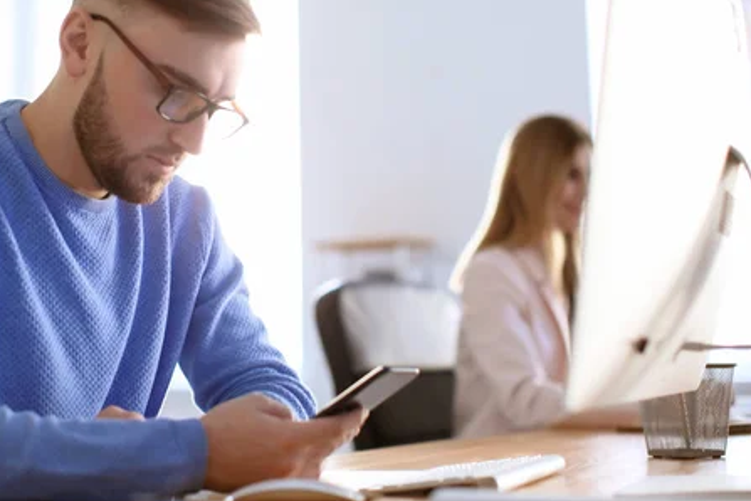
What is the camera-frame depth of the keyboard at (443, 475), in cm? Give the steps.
Opposite edges: (322, 480), (565, 462)
Physical size across the line of sight ~ 22.3 cm
Apparent size = sqrt((565 - 322)**2 + (480 - 462)**2) = 244 px
Focal length ~ 1190 px
Depth = focal length * physical size / apparent size = 1190 * 22.3 / 244 = 108.8 cm
